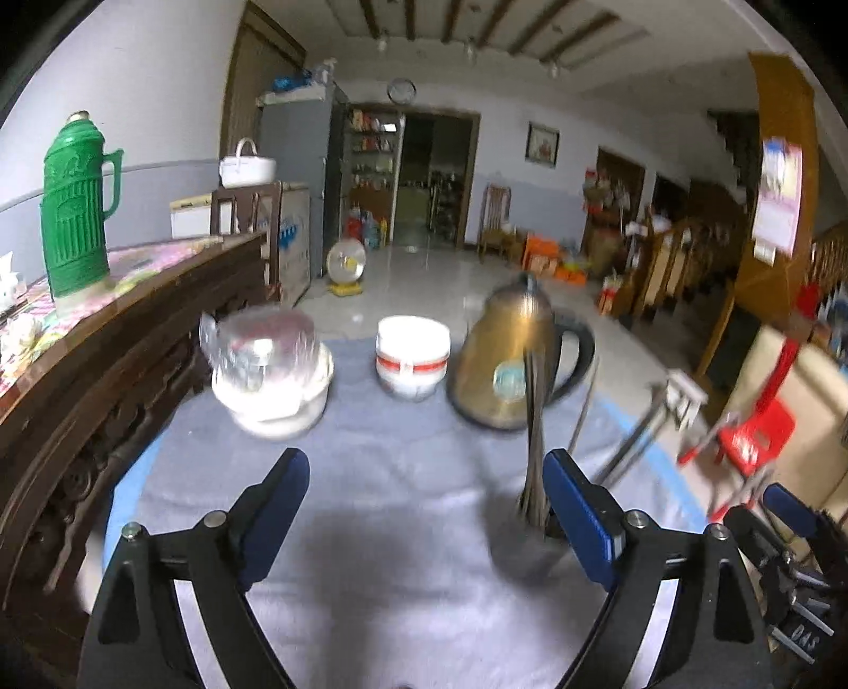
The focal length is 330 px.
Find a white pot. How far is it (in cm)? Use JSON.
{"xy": [239, 170], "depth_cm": 126.1}
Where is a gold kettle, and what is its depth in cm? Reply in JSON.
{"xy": [519, 321], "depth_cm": 41.9}
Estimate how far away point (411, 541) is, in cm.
32.2
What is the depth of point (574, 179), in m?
3.804
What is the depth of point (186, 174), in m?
1.317
